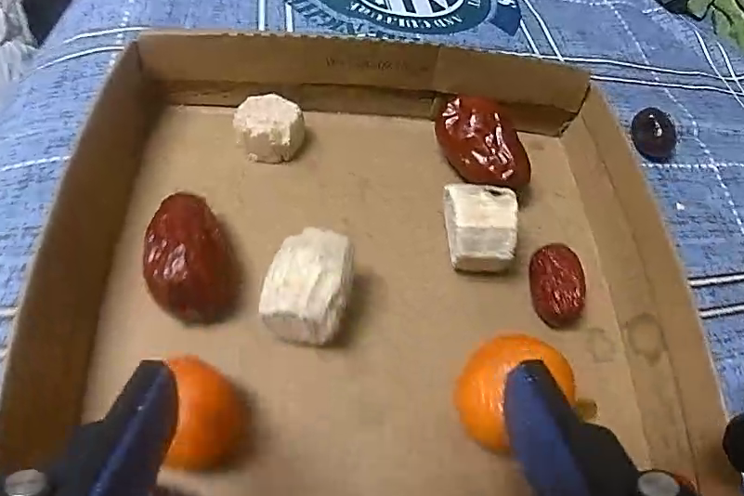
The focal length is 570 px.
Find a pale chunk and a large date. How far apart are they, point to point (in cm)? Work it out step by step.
Pale chunk: pixel (306, 285), depth ≈ 16.1 cm
Large date: pixel (190, 257), depth ≈ 16.7 cm
Offset across the image ≈ 3.6 cm
Depth offset = 16.7 - 16.1 = 0.6 cm
Total distance = sqrt(offset across the image^2 + depth offset^2) = sqrt(3.6^2 + 0.6^2) = 3.6 cm
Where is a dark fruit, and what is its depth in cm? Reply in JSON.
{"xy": [652, 132], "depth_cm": 24.9}
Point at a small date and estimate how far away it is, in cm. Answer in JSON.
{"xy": [557, 285], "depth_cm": 18.4}
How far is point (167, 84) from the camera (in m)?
0.227
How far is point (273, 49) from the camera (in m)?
0.219
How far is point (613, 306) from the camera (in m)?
0.201
